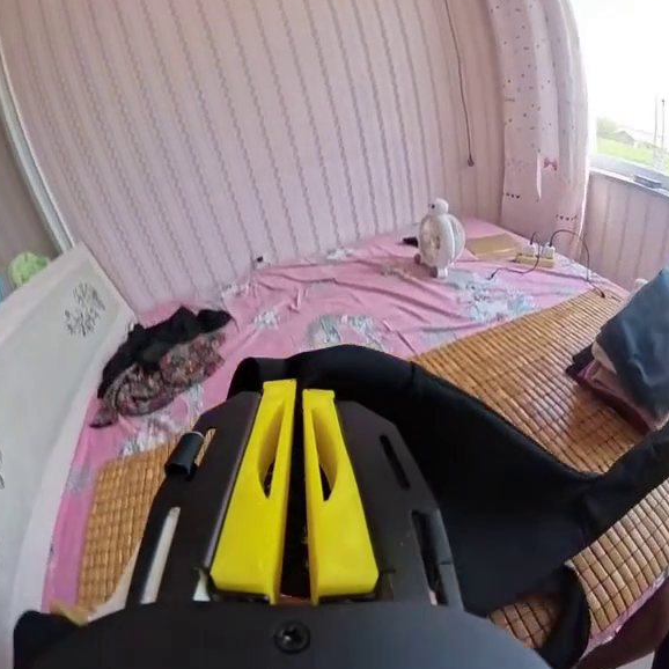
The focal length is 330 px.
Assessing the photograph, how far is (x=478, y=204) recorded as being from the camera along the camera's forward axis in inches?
77.64

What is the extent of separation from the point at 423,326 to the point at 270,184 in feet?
3.63

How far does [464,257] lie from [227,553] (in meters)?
1.56

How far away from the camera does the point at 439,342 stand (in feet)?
3.20

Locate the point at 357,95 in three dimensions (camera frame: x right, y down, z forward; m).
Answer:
(0.141, -1.242, 1.461)

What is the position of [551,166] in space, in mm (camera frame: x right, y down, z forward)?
(1224, -977, 1501)

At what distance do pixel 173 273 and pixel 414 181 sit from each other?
1.46 meters

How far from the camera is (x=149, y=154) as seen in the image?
1308 mm

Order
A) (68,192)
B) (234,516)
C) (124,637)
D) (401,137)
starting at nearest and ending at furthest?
(124,637) → (234,516) → (68,192) → (401,137)

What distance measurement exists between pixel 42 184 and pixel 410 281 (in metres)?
1.85

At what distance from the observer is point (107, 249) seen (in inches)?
57.08

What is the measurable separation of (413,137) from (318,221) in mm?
733

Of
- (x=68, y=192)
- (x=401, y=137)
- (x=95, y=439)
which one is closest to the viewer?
(x=95, y=439)

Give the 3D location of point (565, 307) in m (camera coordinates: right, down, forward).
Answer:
(0.821, -0.121, 1.008)

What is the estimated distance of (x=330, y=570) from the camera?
0.06 m

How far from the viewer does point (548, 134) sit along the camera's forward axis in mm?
1438

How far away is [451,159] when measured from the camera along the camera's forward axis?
1.77m

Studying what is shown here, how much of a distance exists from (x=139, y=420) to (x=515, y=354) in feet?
3.86

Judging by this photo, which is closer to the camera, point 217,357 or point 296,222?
point 217,357

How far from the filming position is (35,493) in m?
0.57

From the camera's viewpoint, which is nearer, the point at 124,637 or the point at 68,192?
the point at 124,637

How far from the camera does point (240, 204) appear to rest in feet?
5.22

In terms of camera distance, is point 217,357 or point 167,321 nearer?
point 217,357
